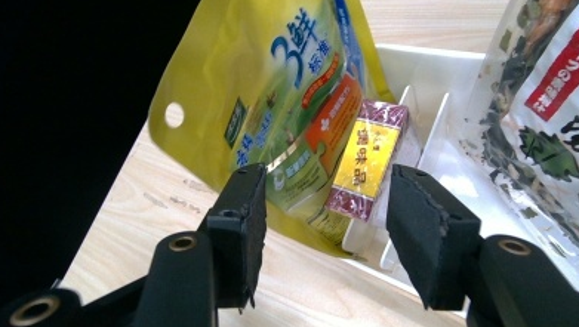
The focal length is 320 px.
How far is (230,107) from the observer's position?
0.383 ft

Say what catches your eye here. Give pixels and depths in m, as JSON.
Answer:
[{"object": "yellow pouch", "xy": [279, 98], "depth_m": 0.144}]

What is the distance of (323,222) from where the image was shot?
7.34 inches

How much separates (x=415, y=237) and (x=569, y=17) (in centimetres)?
10.8

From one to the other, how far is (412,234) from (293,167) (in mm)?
77

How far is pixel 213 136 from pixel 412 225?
0.230ft

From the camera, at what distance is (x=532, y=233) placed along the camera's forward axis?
0.671 ft

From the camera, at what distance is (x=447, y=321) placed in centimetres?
22.1

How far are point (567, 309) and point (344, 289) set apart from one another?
0.223 meters

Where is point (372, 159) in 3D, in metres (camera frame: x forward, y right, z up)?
(0.153, 0.040, 0.002)

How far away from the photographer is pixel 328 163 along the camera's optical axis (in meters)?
0.172

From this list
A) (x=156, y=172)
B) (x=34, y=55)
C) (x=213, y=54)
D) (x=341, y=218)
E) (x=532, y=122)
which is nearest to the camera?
(x=213, y=54)

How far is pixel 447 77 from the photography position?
20.7 centimetres

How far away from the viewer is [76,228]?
0.526 m

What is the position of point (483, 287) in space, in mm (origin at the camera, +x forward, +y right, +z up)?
(65, 40, -26)

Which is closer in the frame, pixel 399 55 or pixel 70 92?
pixel 399 55

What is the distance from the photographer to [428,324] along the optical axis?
226 millimetres

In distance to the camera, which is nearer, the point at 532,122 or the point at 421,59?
the point at 532,122
